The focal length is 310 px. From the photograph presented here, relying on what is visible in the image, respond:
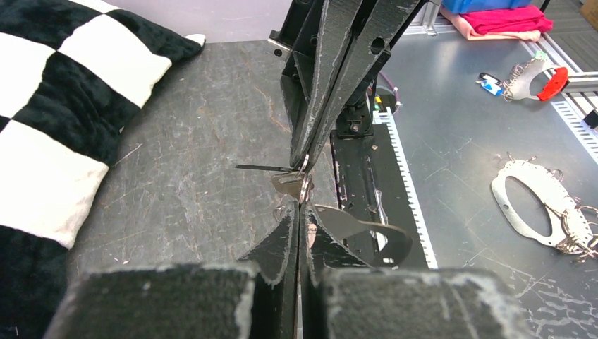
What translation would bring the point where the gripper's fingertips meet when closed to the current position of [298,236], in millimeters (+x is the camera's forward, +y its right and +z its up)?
(-44, 0, -4)

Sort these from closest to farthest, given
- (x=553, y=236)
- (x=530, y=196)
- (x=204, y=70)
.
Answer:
(x=553, y=236), (x=530, y=196), (x=204, y=70)

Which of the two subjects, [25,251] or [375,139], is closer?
[25,251]

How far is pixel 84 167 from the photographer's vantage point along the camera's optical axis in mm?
478

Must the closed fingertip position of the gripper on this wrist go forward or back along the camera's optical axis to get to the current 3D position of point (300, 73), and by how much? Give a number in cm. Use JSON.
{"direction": "forward", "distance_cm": 4.1}

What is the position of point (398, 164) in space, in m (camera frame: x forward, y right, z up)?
(0.545, 0.170, 0.011)

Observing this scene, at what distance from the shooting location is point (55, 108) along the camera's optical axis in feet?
1.516

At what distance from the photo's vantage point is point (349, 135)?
1.914 feet

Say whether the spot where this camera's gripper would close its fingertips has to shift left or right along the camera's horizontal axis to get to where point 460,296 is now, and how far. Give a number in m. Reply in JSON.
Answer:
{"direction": "right", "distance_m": 0.018}

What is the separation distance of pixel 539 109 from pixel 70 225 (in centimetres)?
86.6

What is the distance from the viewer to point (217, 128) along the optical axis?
0.612 m

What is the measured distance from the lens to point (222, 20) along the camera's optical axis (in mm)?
790

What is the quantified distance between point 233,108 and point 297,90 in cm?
46.9

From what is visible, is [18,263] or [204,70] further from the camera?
[204,70]

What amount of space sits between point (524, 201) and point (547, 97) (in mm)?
276

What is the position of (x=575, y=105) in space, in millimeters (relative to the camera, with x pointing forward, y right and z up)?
(624, 561, 134)

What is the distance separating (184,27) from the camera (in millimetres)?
796

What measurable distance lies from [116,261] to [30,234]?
11.2 centimetres

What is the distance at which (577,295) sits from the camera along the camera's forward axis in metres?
0.409

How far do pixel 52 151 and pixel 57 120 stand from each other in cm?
5.1

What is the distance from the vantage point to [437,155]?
0.558 m

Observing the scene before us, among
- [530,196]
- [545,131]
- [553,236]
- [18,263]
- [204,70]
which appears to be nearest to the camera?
[18,263]

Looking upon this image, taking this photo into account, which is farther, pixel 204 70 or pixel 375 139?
pixel 204 70

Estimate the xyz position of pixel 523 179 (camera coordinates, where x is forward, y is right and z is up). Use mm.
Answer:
(519, 378, -15)

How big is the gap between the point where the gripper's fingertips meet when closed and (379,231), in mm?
343

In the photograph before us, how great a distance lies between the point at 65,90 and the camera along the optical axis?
1.571ft

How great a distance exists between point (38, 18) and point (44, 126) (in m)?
0.215
